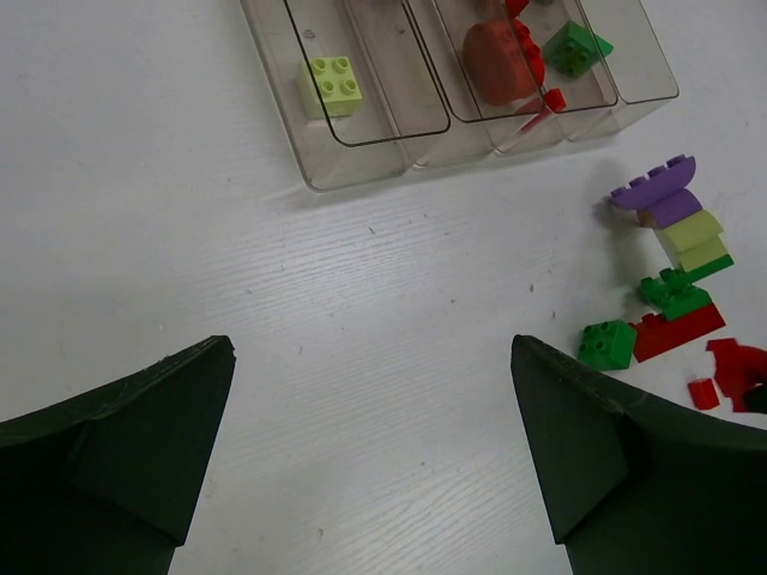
**Question:** For a 3 cm opening, is the green lego near (571,53) narrow enough?
**Answer:** Nope

**Question:** Please tell me the depth of the green lego near (571,53) as seen from the camera. Measure in centimeters. Roughly is fine. Leave out the unit.
**Answer:** 40

**Question:** Now find how far the green lego near (571,53) is from the green brick near (605,350). Measure in centimeters. Roughly is fine. Leave out the unit.
**Answer:** 26

